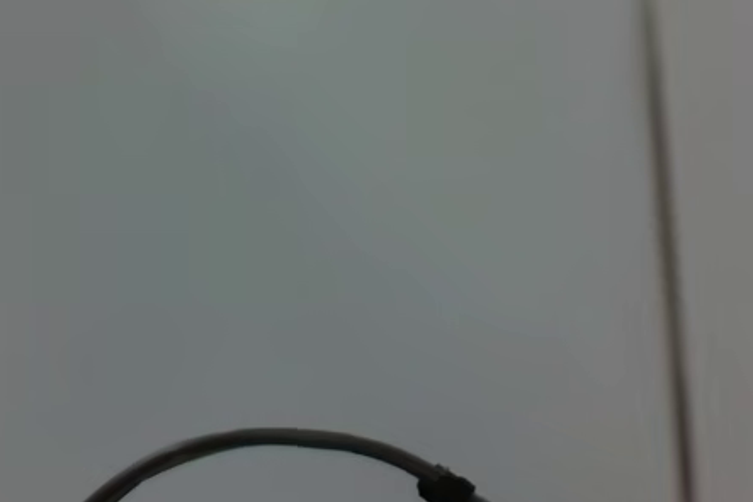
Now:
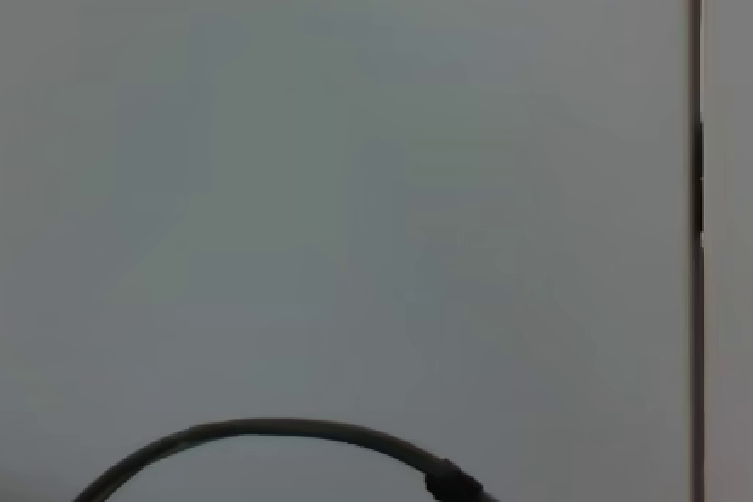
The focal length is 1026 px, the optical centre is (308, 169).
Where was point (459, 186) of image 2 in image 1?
[464, 432]
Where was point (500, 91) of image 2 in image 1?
[504, 337]
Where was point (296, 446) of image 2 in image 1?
out of view
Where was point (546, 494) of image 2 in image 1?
out of view
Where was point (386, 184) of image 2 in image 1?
[391, 425]
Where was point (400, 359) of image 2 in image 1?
out of view
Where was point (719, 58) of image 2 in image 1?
[719, 321]
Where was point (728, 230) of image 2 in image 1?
[735, 497]
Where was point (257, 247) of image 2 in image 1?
[260, 482]
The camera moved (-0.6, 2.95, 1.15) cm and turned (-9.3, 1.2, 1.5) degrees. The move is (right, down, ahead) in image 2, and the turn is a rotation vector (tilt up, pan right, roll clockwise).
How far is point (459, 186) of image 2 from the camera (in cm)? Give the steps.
In image 1: (464, 432)
Lens distortion: small
With the camera's turn undone = (464, 432) rotated by (9.3, -1.2, -1.5) degrees = (443, 256)
Disparity in y = 256 - 186 = 70 px
Pixels from centre = 256 - 169 = 87 px
Depth = (focal length * move down - pixels from centre * move ahead) / disparity = (1026 * 2.95 - 87 * 1.15) / 70 = (3026.7 - 100.05) / 70 = 2926.65 / 70 = 41.8 cm
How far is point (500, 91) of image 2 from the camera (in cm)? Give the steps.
In image 1: (504, 337)
Lens distortion: small
With the camera's turn undone = (504, 337) rotated by (9.3, -1.2, -1.5) degrees = (482, 164)
Disparity in y = 164 - 91 = 73 px
Pixels from centre = 164 - 169 = -5 px
Depth = (focal length * move down - pixels from centre * move ahead) / disparity = (1026 * 2.95 - (-5) * 1.15) / 73 = (3026.7 - (-5.75)) / 73 = 3032.45 / 73 = 41.5 cm
